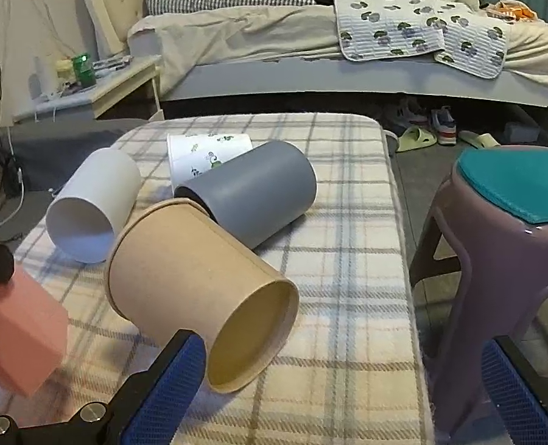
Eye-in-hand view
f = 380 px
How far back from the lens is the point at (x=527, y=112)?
Somewhere near 63.2 in.
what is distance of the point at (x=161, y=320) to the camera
About 7.2 in.
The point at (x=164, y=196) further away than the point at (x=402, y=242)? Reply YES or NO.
YES
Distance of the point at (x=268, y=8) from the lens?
About 52.4 in from the camera.
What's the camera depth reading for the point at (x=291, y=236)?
Looks like 12.4 in.
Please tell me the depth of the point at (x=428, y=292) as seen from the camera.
About 33.7 in.
